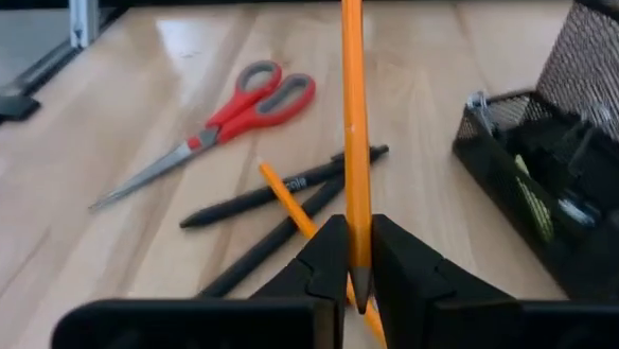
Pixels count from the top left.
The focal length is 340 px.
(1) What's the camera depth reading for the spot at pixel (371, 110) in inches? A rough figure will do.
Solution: 11in
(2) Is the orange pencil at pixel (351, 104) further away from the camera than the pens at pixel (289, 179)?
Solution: nope
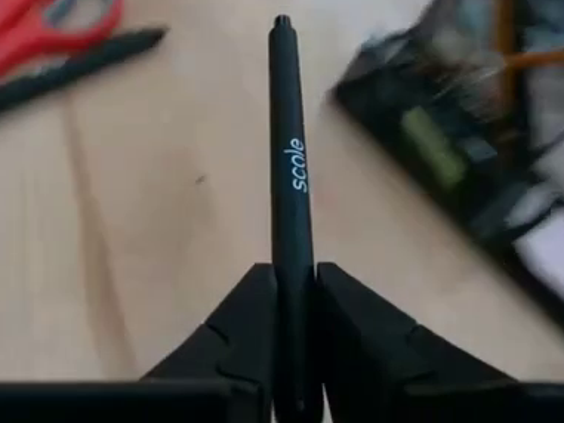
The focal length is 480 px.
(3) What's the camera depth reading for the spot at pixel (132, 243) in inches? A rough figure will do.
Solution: 7in
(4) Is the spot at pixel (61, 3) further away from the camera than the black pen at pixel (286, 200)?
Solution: yep
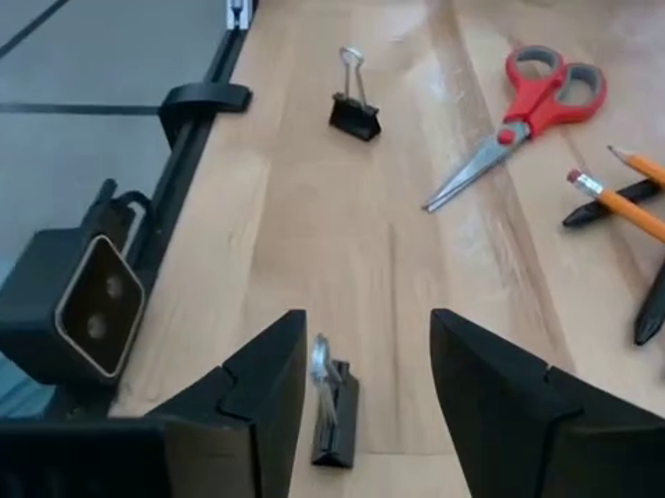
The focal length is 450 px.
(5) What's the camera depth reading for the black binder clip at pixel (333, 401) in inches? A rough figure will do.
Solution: 6in
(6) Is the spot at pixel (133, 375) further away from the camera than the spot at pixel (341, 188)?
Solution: nope
